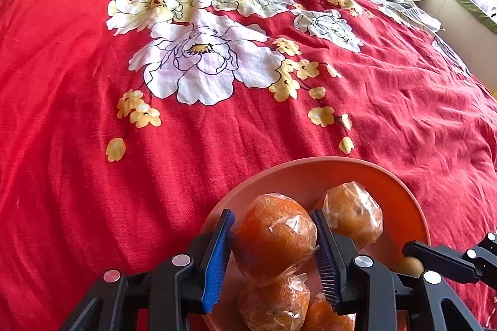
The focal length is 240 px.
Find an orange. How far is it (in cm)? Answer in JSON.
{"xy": [274, 237], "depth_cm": 9.0}
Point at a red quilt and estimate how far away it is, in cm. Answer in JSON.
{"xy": [120, 104], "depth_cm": 15.5}
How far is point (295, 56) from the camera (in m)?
0.222
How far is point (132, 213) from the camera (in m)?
0.120
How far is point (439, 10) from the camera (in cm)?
114.6
